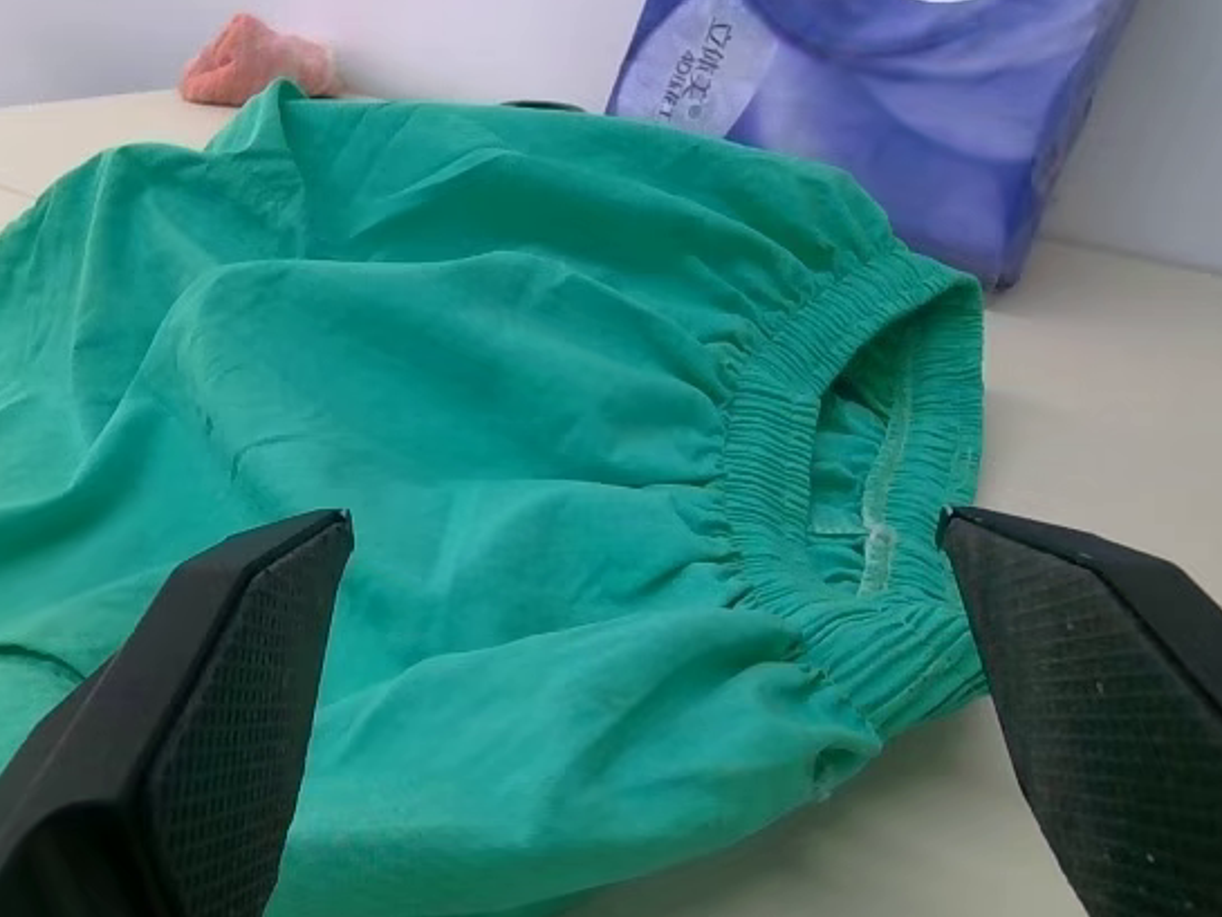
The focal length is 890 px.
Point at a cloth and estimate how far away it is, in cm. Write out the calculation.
Position in the image: (247, 54)
Endpoints: (189, 65), (327, 51)
Size in the image = √((327 - 189)² + (65 - 51)²) = 139 px
True size ≈ 11.7 cm
Depth = focal length × true size / size in the image = 890 × 11.7 / 139 = 74.9 cm
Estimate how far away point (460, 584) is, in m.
0.195
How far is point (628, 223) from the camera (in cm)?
30.8
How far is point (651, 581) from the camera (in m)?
0.212
